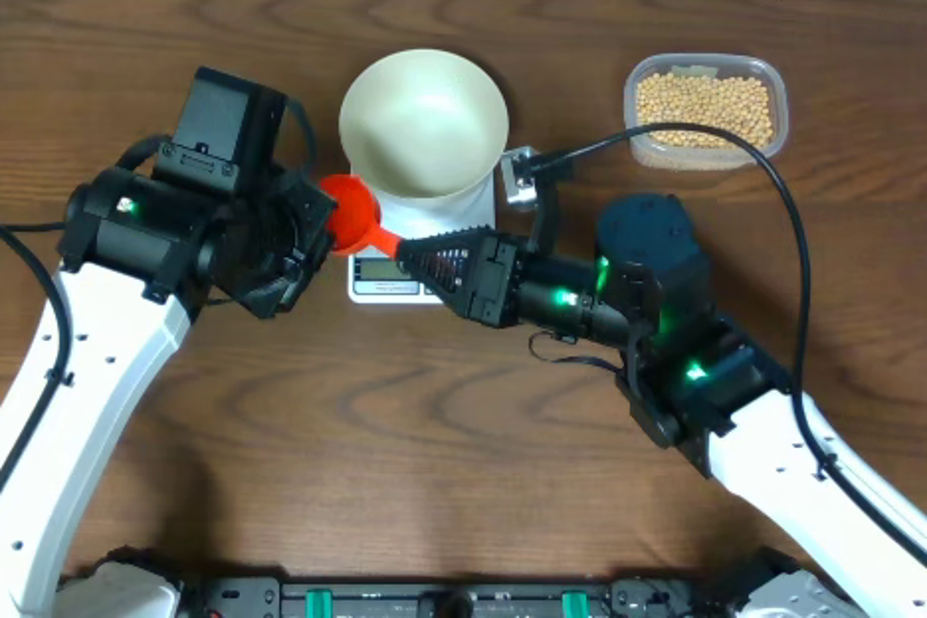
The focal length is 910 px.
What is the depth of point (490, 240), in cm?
64.1
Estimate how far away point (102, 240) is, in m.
0.464
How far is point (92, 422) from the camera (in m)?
0.433
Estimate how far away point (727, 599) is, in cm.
67.8
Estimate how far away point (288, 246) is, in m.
0.617
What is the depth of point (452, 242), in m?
0.662
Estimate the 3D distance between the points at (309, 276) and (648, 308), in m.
0.237
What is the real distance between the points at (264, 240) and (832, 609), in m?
0.458
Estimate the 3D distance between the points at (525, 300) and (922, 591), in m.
0.286
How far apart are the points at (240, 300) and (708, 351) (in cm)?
31.9
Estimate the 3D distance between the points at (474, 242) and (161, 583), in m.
0.349
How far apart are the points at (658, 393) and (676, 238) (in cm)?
10.2
